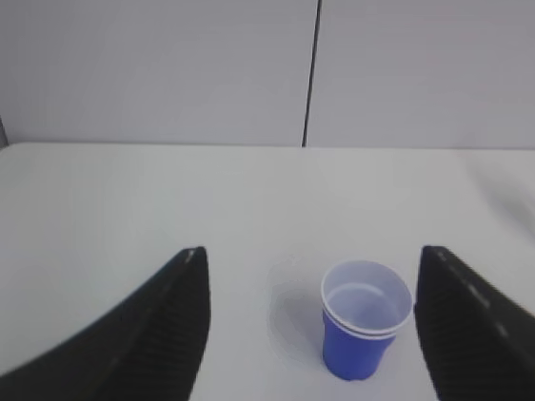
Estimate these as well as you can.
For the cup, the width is six centimetres.
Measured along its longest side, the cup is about nine centimetres.
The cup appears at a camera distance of thirty-four centimetres.
